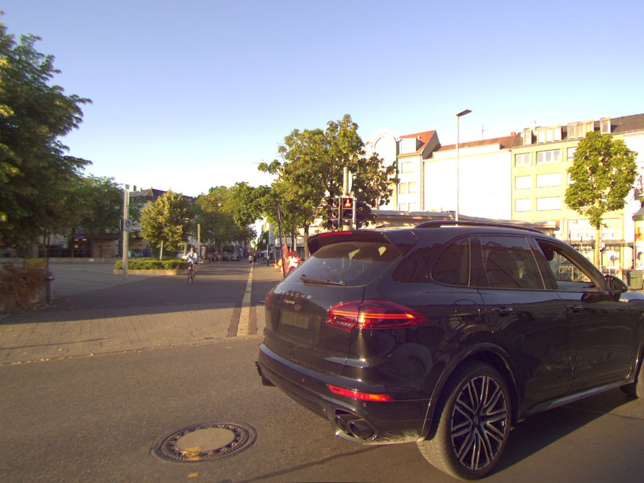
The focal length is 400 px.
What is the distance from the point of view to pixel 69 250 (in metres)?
63.6

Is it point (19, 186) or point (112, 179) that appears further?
point (112, 179)

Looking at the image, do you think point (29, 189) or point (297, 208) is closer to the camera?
point (29, 189)

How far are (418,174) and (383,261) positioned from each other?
64.7 metres

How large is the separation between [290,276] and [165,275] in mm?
27756

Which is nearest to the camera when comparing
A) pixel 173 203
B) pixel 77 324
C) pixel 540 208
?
pixel 77 324

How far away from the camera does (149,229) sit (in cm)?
3094

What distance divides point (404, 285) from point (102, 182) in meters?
65.4

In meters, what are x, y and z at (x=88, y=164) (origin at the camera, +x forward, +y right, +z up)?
(12.51, -7.20, 2.29)

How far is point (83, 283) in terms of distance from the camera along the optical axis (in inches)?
794

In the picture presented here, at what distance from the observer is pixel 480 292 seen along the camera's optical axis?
2.84 m

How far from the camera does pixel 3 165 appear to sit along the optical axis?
8732 mm

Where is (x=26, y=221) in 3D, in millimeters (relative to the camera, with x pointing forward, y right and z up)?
(10542, -7653, 498)

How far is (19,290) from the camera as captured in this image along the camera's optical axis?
10444mm

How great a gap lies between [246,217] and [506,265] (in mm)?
25343

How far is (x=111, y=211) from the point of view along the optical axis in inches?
2205

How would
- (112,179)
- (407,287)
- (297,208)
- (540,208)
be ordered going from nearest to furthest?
(407,287)
(297,208)
(540,208)
(112,179)

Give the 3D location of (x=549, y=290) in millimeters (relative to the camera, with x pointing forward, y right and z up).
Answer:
(3350, 1959, -406)

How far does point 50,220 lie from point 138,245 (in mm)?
59659

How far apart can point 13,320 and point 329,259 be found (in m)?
9.88

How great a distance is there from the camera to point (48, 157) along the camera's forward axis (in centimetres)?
1055

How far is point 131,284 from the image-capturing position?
64.0ft

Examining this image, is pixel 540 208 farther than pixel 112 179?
No
